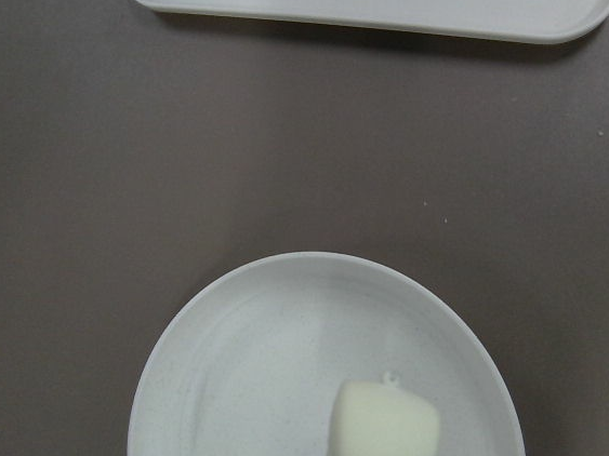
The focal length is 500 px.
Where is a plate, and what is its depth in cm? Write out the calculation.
Position in the image: (239, 384)
Edge pixels: (143, 371), (498, 371)
Size in pixels = 498 - 143 = 355 px
Real size: about 17.8 cm
Depth = focal length * real size / size in pixels = 500 * 17.8 / 355 = 25.1 cm
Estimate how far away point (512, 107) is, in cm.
26.8
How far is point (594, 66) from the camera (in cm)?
26.0
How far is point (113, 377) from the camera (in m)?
0.30
